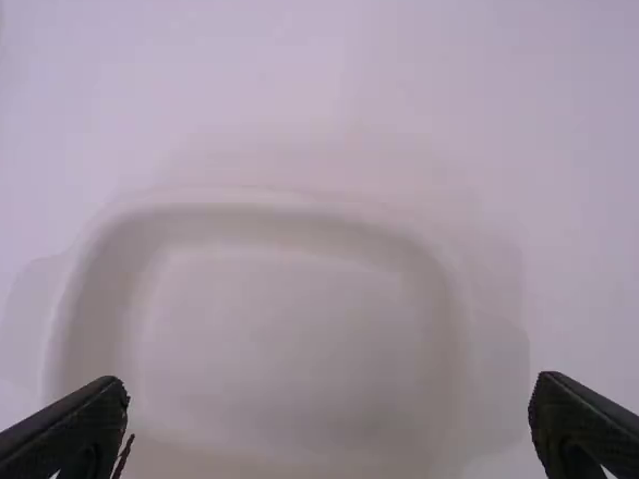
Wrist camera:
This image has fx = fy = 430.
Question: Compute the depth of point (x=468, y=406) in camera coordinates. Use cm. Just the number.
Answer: 17.9

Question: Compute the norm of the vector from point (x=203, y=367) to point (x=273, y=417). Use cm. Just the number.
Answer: 4.5

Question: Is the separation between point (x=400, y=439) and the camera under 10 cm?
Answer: no

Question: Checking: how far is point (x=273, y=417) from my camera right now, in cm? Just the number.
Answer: 21.6

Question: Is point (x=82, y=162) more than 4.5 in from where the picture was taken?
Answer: yes

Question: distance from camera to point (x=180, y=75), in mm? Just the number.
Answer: 271

